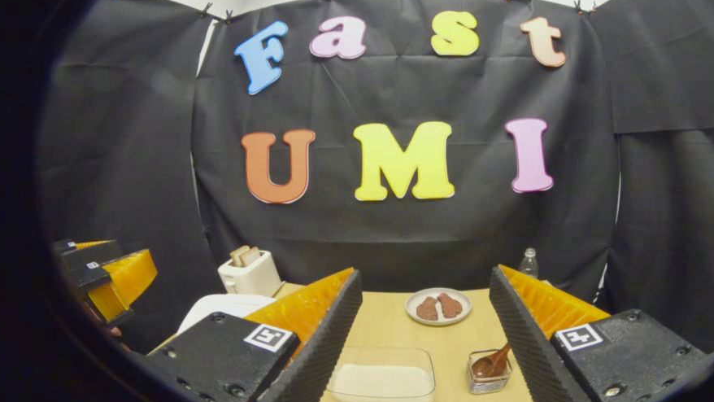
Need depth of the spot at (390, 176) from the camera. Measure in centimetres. ~92.7 centimetres
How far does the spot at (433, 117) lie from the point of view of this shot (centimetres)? ~88.0 centimetres
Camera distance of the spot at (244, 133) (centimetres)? ~95.3 centimetres
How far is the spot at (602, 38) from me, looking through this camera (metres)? ~0.563 metres
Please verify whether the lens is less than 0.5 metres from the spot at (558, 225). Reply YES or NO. NO
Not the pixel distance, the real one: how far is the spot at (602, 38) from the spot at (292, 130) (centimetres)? ~151.1 centimetres
